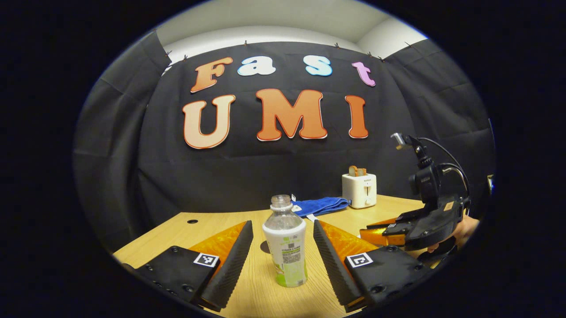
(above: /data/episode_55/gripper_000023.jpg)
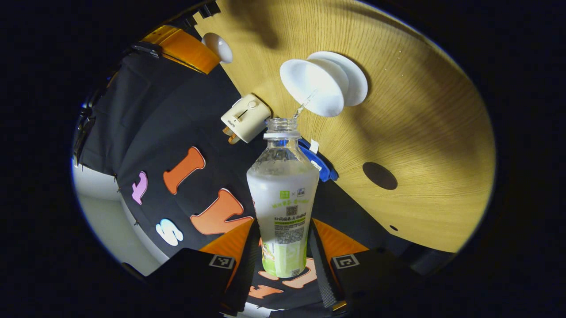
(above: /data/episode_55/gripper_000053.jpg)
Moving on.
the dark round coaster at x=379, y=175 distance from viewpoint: 10 inches
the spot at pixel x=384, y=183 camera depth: 10 inches
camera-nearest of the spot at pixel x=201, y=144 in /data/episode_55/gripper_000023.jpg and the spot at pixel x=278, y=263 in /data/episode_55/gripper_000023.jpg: the spot at pixel x=278, y=263 in /data/episode_55/gripper_000023.jpg
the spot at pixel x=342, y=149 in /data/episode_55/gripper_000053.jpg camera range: 13 inches
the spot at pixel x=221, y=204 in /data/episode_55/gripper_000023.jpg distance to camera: 26 inches
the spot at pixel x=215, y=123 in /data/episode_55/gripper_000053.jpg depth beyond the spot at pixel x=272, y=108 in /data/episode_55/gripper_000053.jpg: 4 inches
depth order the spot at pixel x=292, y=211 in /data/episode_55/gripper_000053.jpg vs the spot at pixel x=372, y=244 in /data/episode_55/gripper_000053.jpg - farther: the spot at pixel x=372, y=244 in /data/episode_55/gripper_000053.jpg
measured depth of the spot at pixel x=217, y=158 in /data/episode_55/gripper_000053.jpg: 23 inches
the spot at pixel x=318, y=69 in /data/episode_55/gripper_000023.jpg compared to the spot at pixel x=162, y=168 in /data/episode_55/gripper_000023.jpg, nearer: the spot at pixel x=162, y=168 in /data/episode_55/gripper_000023.jpg
